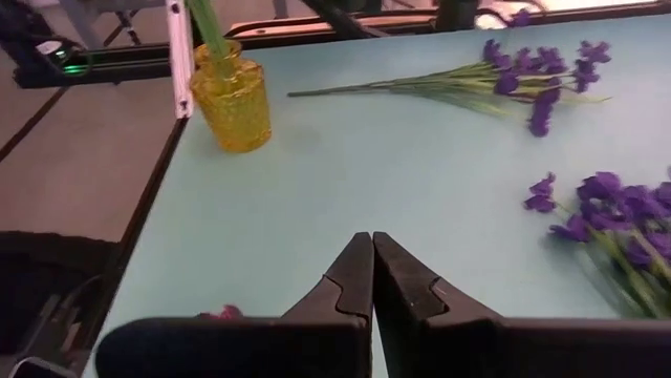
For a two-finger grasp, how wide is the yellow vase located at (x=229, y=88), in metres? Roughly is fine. 0.07 metres.
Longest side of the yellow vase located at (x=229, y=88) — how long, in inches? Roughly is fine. 4 inches.
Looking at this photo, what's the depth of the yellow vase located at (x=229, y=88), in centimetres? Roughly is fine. 32 centimetres.
